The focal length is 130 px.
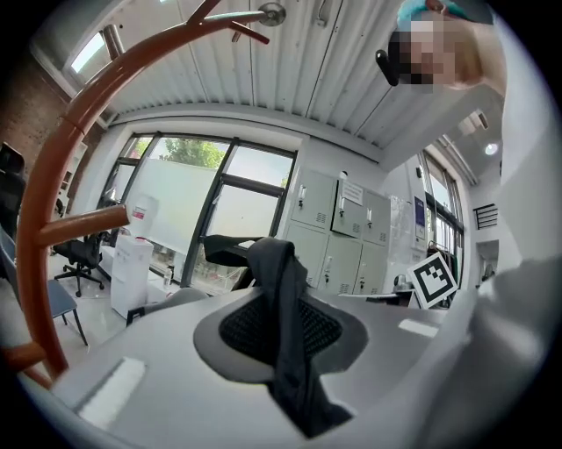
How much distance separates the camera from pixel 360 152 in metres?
1.604

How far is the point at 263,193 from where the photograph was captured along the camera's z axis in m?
1.692

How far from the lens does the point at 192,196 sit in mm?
1635

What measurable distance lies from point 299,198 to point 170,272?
5.268 feet

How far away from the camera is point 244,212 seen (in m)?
1.635

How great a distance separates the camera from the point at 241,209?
1639mm

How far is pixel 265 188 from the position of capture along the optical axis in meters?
1.683

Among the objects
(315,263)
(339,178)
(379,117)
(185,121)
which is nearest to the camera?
(315,263)

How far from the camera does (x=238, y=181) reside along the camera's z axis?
1.666m

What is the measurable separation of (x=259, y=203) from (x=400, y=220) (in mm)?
1642

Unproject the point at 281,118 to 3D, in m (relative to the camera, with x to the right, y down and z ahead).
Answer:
(0.046, -1.381, 1.499)

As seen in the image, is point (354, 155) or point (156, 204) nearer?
point (156, 204)

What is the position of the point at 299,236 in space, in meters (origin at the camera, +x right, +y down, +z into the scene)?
(0.142, 0.096, 0.885)

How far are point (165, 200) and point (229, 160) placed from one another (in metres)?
1.132

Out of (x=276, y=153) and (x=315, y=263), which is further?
(x=276, y=153)

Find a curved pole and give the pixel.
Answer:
[53, 175]

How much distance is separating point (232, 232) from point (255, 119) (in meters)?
1.569
